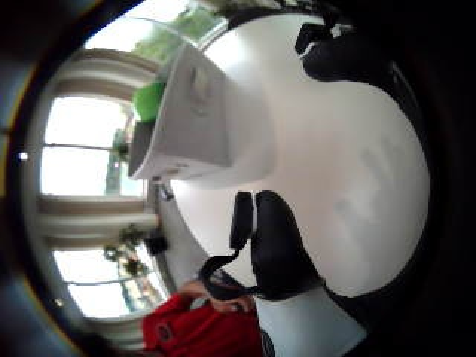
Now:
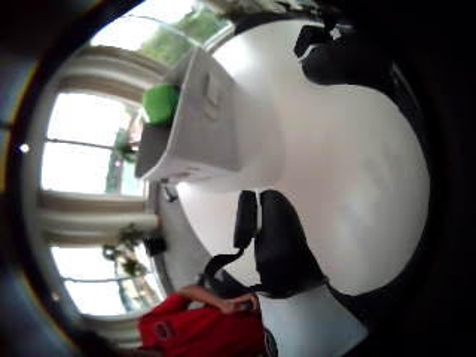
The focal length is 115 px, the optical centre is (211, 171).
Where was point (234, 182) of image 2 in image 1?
[225, 178]
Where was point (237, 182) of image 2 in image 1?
[228, 178]
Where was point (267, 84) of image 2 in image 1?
[257, 77]
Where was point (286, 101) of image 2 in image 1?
[277, 93]
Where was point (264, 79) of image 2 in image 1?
[254, 73]
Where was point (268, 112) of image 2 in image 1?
[259, 105]
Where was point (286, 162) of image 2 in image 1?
[278, 156]
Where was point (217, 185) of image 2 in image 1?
[210, 182]
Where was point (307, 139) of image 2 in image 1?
[299, 130]
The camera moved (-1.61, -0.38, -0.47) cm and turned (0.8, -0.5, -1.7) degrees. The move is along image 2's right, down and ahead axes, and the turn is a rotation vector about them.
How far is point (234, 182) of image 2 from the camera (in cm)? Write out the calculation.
In image 1: (225, 178)
Lens distortion: small
Corrected for the turn = (225, 178) rotated by (-0.8, 0.5, 1.7) degrees = (226, 180)
Shift in x = 226 - 234 = -8 px, too small to triangulate
Depth ≈ 23.4 cm
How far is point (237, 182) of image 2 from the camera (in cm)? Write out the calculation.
In image 1: (228, 178)
Lens distortion: small
Corrected for the turn = (228, 178) rotated by (-0.8, 0.5, 1.7) degrees = (229, 180)
Shift in x = 229 - 237 = -8 px, too small to triangulate
Depth ≈ 22.9 cm
